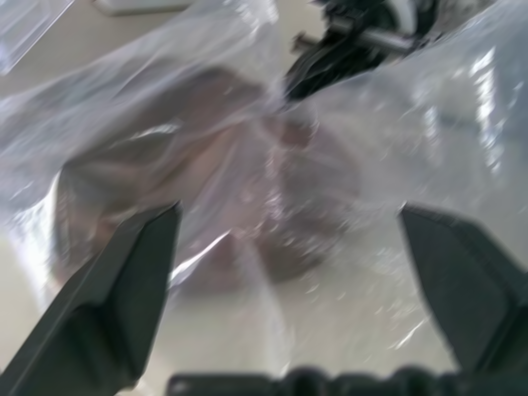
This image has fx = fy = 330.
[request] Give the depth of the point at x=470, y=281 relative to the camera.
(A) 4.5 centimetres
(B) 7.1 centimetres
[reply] B
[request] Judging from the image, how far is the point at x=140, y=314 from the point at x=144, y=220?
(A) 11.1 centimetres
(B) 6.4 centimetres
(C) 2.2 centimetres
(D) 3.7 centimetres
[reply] C
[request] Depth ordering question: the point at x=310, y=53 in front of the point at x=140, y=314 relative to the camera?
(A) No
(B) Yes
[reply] A
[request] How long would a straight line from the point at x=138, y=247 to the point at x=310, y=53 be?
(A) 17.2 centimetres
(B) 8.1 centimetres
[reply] A
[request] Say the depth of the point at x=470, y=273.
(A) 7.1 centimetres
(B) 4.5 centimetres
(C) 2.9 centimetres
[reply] A
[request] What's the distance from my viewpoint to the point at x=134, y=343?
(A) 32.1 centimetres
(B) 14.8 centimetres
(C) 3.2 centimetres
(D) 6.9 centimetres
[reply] D
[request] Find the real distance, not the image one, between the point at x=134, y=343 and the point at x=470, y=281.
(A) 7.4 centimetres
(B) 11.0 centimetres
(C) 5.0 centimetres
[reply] A
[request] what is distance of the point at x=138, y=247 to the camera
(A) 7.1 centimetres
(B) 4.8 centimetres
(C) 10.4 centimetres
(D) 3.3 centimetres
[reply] A
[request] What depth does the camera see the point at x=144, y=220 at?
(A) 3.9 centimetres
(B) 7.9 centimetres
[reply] B
